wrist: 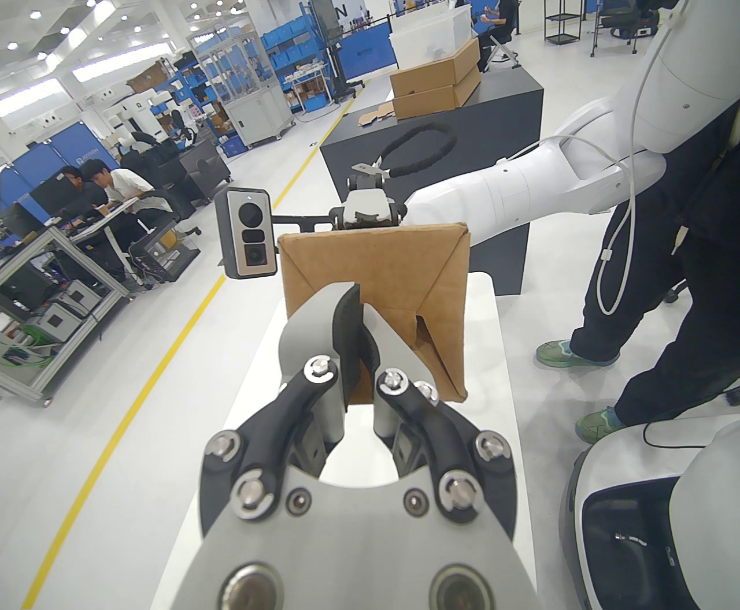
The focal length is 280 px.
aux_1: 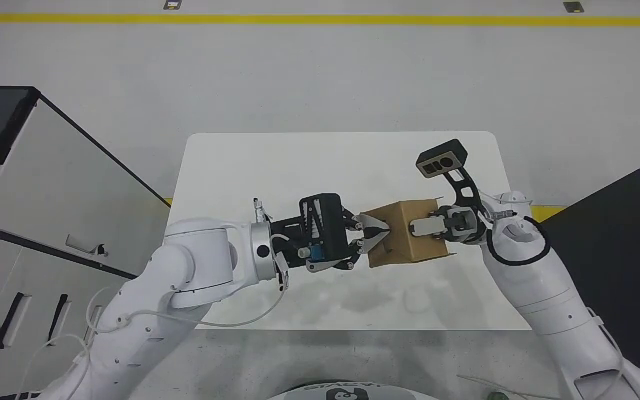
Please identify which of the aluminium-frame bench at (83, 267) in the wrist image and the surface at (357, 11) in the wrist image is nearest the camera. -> aluminium-frame bench at (83, 267) in the wrist image
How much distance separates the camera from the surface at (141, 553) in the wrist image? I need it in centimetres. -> 110
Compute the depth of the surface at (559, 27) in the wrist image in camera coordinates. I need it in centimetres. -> 410
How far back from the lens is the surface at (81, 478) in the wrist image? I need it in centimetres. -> 146
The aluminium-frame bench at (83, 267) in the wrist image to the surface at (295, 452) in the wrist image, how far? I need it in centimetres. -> 347
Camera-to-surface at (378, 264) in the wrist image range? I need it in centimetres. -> 14
